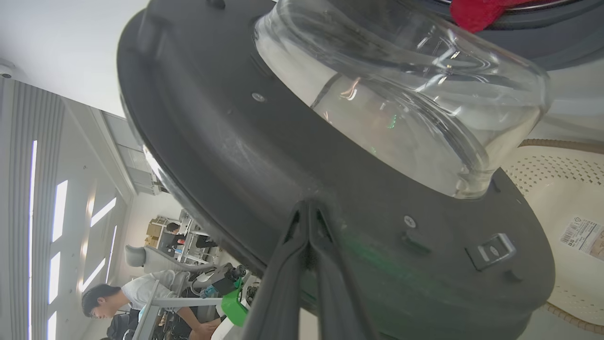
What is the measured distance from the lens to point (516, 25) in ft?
0.935

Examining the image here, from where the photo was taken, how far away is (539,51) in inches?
10.30

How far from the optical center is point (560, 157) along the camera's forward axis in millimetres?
407

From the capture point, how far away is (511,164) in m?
0.434

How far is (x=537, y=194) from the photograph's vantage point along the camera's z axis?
1.506 ft

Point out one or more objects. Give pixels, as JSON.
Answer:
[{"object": "washing machine door", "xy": [226, 141]}]

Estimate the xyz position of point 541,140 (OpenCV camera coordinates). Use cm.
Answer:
(42.8, -5.7, 39.6)

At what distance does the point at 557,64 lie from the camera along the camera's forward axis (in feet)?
0.833

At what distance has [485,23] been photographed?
0.302m

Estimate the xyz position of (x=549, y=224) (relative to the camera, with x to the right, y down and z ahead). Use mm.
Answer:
(499, 105, 443)

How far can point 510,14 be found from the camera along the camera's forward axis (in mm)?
291
